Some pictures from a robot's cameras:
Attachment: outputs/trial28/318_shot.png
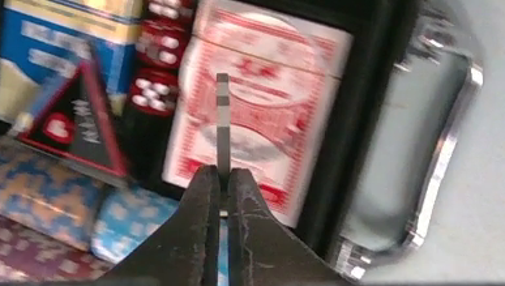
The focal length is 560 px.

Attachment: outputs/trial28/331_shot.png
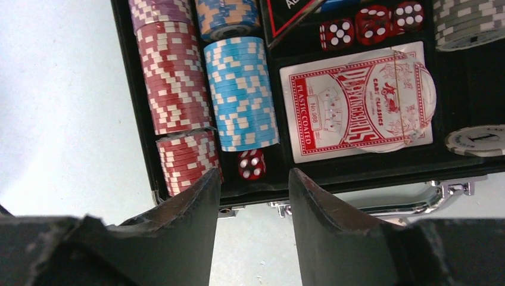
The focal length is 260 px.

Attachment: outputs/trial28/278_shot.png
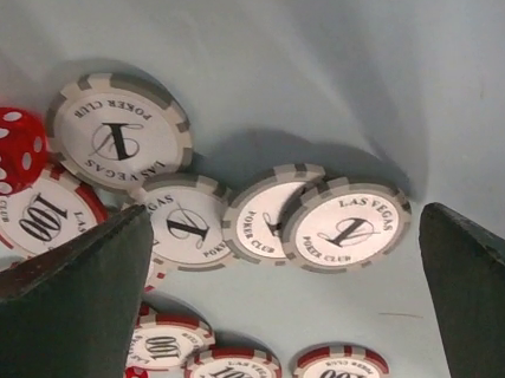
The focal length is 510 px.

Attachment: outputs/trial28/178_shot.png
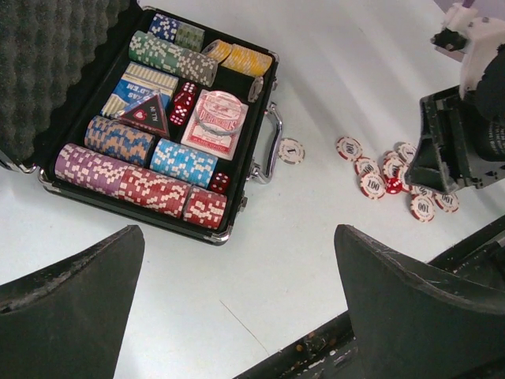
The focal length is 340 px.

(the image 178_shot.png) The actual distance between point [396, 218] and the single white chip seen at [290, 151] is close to 17 cm.
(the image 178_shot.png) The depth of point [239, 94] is 48 cm.
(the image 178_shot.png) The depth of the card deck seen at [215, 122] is 42 cm.
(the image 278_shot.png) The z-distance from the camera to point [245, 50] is 12 cm.
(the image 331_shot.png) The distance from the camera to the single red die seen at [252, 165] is 17 cm.
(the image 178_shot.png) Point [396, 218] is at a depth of 47 cm.
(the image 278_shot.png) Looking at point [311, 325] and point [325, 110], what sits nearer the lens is point [325, 110].
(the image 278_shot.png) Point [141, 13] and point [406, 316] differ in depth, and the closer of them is point [141, 13].
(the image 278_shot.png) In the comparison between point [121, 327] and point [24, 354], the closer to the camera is point [24, 354].
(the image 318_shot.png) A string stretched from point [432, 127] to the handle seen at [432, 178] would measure 2 cm.
